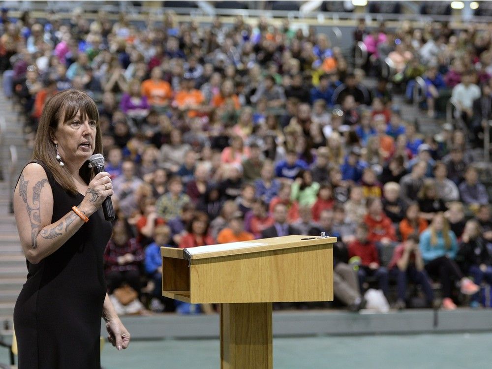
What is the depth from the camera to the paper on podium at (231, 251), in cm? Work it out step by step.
Edge pixels: (182, 255), (269, 243)
Real size across the line of sight ≈ 29.8 cm
Size in pixels = √((269 − 182)² + (255 − 243)²) = 88 px
Focal length ≈ 1440 px
Distance from the camera = focal length × real size ÷ size in pixels = 1440 × 29.8 ÷ 88 = 487.6 cm
